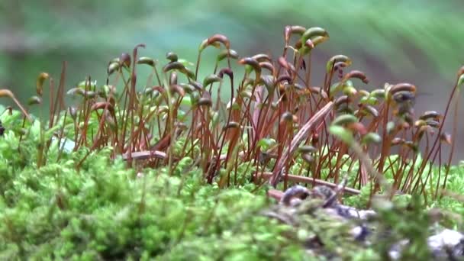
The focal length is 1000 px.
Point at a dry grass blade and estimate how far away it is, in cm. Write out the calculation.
Location: (298, 141)
Edge pixels: (269, 182), (329, 101)
Span in the image = √((329 − 269)² + (182 − 101)²) = 101 px
Actual span ≈ 1.0 cm
Depth = focal length × actual span ÷ span in the image = 1000 × 1.0 ÷ 101 = 9.9 cm
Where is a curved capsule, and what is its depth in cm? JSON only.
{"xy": [402, 88], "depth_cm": 9.8}
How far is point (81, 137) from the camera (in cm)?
10.9
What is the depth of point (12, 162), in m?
0.102
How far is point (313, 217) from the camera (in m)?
0.082
